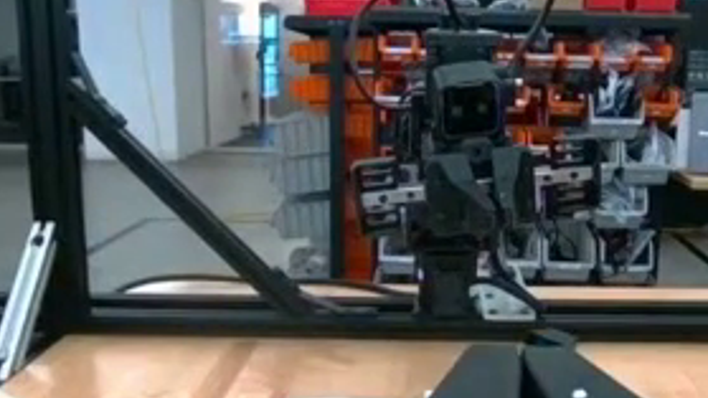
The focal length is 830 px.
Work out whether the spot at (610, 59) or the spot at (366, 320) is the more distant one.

It's the spot at (610, 59).

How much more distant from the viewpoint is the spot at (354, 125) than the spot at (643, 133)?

I'd say 0.47 m.

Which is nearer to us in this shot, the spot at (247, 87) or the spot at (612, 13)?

It looks like the spot at (612, 13) is nearer.

